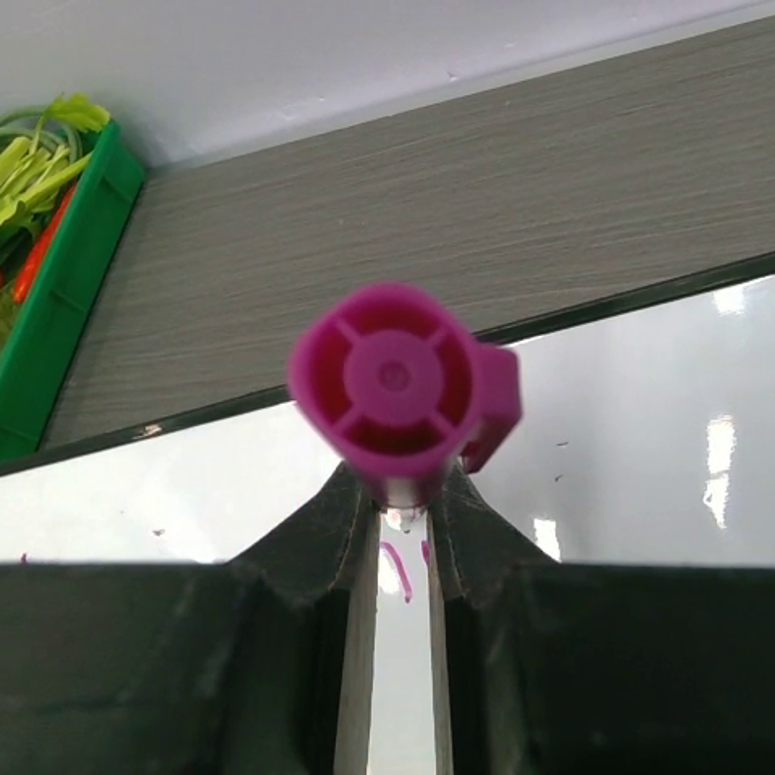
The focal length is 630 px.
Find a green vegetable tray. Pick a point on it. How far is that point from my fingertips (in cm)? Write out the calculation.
Where the fingertips would meet: pixel (403, 463), depth ≈ 14.9 cm
Green vegetable tray: pixel (58, 323), depth ≈ 53.4 cm
Forward = object depth − fingertip depth = 53.4 − 14.9 = 38.5 cm
Right of the fingertips ≈ -30.1 cm
Down from the fingertips ≈ -7.2 cm
Total distance = √(forward² + right² + down²) = √(38.5² + (-30.1)² + (-7.2)²) = 49.4 cm
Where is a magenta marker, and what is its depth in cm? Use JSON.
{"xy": [389, 380], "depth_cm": 6.0}
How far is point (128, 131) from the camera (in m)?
0.628
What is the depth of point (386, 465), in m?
0.061
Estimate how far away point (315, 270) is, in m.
0.489
